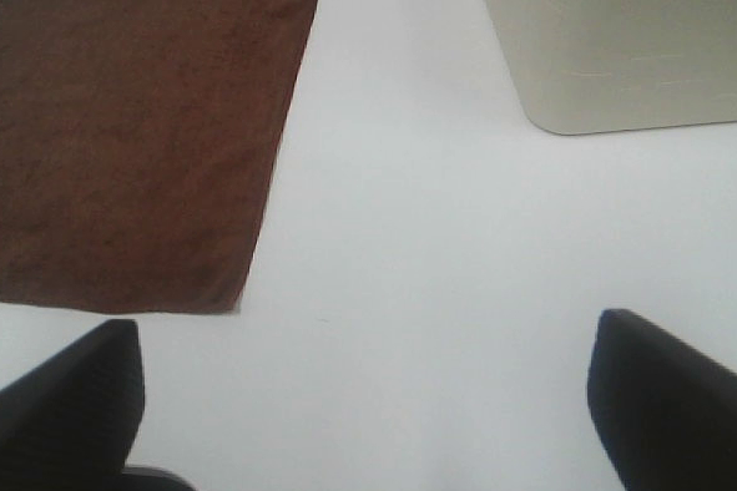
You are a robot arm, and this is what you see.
Is the gripper currently to the right of the beige bin at (624,33), so that it must move left? Return a boolean.
Answer: False
How far must you still advance to be level with the beige bin at (624,33)?
Answer: Approximately 29.3 cm
Is the beige bin at (624,33) higher or lower than the gripper's aim point in the wrist camera, and by what distance?
Answer: 2.9 cm up
